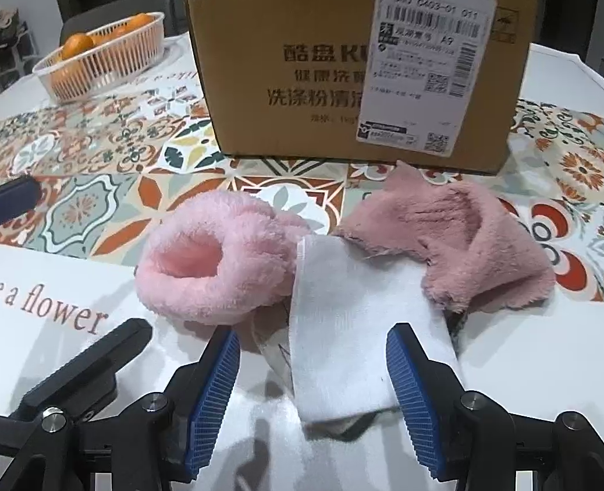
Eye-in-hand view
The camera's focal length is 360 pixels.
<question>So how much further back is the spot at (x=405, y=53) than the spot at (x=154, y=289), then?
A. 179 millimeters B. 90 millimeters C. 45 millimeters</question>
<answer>C</answer>
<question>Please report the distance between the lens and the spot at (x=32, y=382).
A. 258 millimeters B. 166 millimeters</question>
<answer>B</answer>
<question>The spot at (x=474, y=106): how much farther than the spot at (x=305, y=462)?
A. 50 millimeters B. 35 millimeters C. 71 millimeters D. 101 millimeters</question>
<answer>C</answer>
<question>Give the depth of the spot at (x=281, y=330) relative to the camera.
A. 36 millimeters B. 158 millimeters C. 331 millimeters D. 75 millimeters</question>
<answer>B</answer>
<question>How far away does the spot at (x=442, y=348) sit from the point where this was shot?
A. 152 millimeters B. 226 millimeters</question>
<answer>A</answer>
